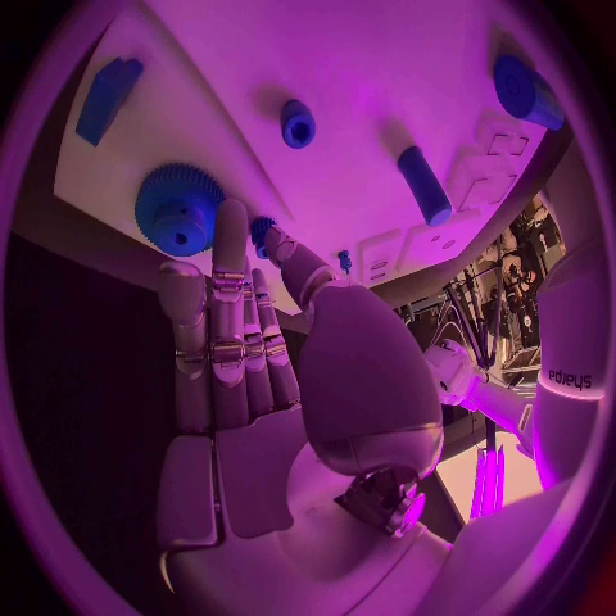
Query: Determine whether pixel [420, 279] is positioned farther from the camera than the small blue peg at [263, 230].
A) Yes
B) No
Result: A) Yes
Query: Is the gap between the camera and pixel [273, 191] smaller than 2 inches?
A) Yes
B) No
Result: B) No
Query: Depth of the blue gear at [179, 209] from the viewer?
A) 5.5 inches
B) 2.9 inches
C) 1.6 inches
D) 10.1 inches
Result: B) 2.9 inches
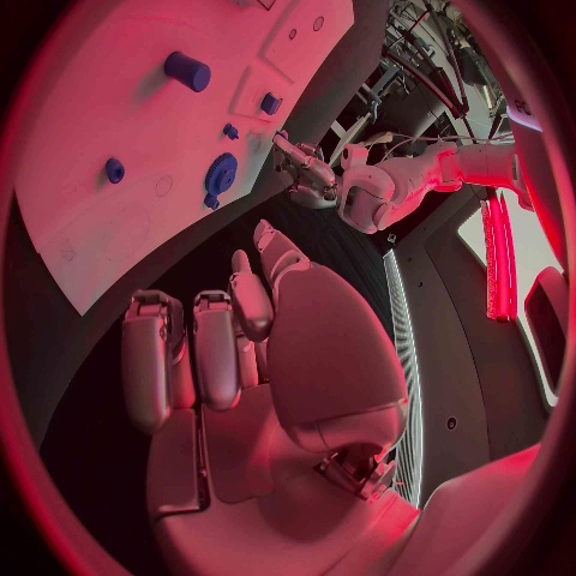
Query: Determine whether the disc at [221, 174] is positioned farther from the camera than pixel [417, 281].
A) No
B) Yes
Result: A) No
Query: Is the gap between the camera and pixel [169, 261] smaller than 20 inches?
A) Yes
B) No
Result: A) Yes
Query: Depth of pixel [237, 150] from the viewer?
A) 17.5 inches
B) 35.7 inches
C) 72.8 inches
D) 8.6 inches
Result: D) 8.6 inches
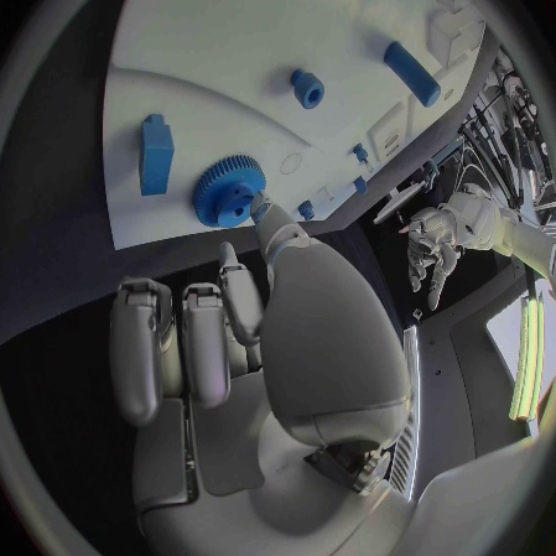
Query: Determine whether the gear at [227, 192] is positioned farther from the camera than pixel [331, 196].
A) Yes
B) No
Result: B) No
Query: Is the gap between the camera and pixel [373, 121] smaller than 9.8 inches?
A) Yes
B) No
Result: A) Yes
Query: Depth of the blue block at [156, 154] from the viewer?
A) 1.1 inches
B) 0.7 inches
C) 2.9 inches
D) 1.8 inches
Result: D) 1.8 inches
